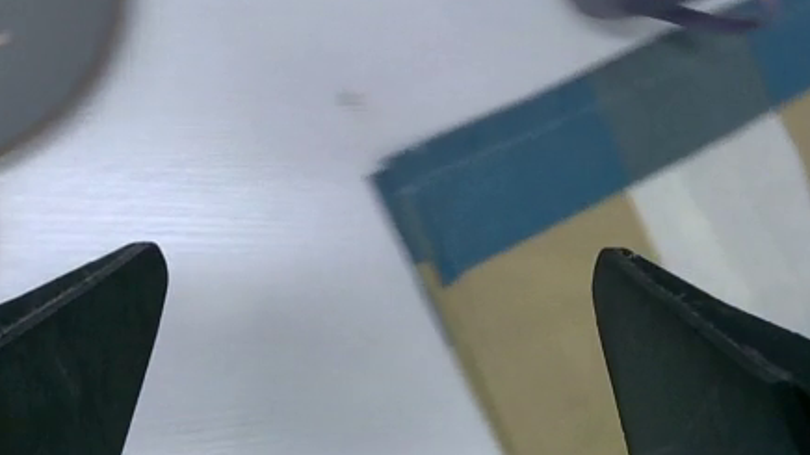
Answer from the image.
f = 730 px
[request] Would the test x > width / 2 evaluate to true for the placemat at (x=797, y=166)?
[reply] yes
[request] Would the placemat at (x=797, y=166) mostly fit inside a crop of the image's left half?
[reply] no
